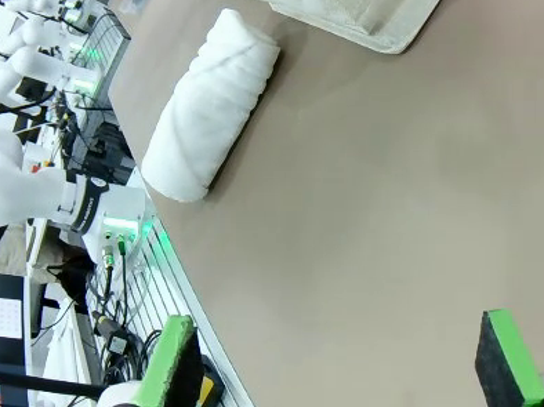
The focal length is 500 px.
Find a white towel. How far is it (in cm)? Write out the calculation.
Position in the image: (210, 105)
Edges: (174, 89), (243, 128)
Span in the image = sqrt((243 - 174)^2 + (128 - 89)^2) = 79 px
True span ≈ 8.8 cm
Depth = focal length * true span / span in the image = 500 * 8.8 / 79 = 55.7 cm
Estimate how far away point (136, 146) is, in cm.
81.7
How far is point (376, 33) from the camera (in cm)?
39.2
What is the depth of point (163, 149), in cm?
51.9
